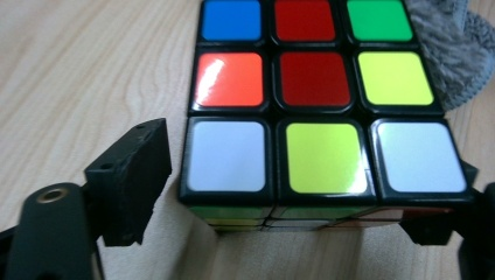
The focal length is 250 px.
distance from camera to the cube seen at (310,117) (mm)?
60
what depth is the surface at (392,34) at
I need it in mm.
69
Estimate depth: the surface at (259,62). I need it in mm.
65
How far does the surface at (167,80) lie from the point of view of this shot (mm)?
126
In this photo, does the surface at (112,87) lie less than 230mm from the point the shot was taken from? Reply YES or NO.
YES
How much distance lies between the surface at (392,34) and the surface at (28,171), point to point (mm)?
144
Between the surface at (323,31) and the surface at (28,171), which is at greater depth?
surface at (28,171)
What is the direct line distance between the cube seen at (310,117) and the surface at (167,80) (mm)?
89
